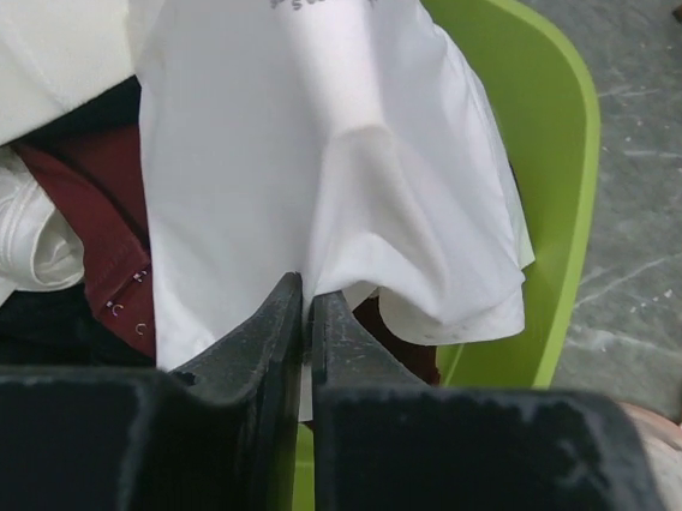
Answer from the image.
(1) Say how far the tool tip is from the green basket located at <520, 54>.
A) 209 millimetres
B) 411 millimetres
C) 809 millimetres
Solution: A) 209 millimetres
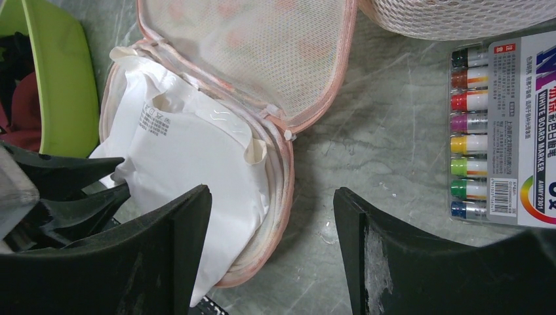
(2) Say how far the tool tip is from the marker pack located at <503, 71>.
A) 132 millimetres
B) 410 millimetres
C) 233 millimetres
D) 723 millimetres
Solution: A) 132 millimetres
